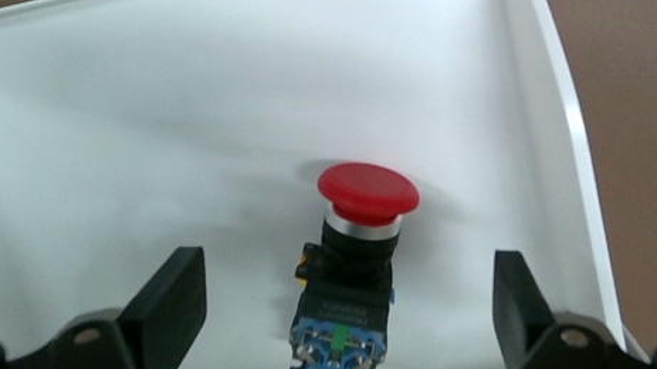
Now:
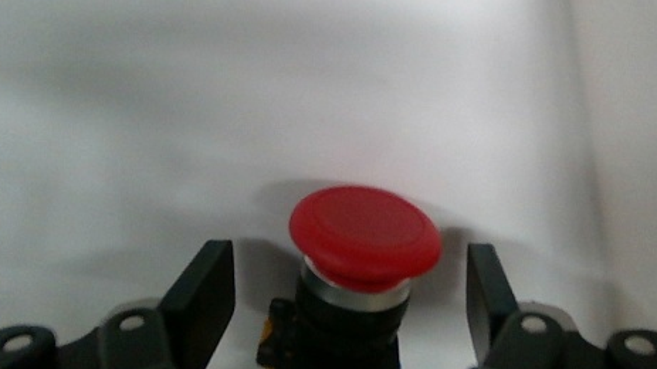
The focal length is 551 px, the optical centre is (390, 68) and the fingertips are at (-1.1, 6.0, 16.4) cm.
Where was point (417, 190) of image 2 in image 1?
[405, 167]
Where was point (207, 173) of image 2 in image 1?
[260, 156]
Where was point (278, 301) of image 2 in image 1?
[309, 244]
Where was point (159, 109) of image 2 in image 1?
[223, 118]
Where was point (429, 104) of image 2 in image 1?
[414, 113]
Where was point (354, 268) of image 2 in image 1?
[361, 209]
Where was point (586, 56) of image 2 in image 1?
[522, 78]
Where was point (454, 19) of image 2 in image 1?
[431, 54]
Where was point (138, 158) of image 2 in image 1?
[214, 147]
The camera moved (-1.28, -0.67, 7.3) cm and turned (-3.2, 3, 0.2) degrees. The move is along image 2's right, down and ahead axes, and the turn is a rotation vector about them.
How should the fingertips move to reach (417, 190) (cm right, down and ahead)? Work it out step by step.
In image 1: (405, 167)
Lens distortion: small
With the camera's turn undone = (405, 167) rotated by (3.2, -3, -0.2) degrees = (376, 136)
Parallax in y = 136 - 190 = -54 px
Pixels from centre = 136 - 68 = 68 px
Depth = (focal length * move down - pixels from centre * move ahead) / parallax = (551 * (-0.67) - 68 * 7.3) / (-54) = (-369.17 - 496.4) / (-54) = -865.57 / (-54) = 16.0 cm
Right of the camera = (x - centre x) * depth / focal length = (417 - 390) * 16.0 / 551 = 0.8 cm
Down from the camera = (y - centre y) * depth / focal length = (190 - 68) * 16.0 / 551 = 3.5 cm
From the fingertips = (right, down, depth) - fingertips = (0.8, 3.5, 16.0) - (-1.1, 6.0, 16.4) = (1.9, -2.5, -0.4) cm
Would closing now pinch that exact spot? no
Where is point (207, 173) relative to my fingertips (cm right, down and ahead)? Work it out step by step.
In image 1: (260, 156)
Lens distortion: small
With the camera's turn undone = (260, 156) rotated by (3.2, -3, -0.2) degrees = (230, 126)
Parallax in y = 126 - 173 = -47 px
Pixels from centre = 126 - 68 = 58 px
Depth = (focal length * move down - pixels from centre * move ahead) / parallax = (551 * (-0.67) - 58 * 7.3) / (-47) = (-369.17 - 423.4) / (-47) = -792.57 / (-47) = 16.9 cm
Right of the camera = (x - centre x) * depth / focal length = (207 - 390) * 16.9 / 551 = -5.6 cm
Down from the camera = (y - centre y) * depth / focal length = (173 - 68) * 16.9 / 551 = 3.2 cm
From the fingertips = (right, down, depth) - fingertips = (-5.6, 3.2, 16.9) - (-1.1, 6.0, 16.4) = (-4.5, -2.8, 0.5) cm
Would closing now pinch that exact spot? no
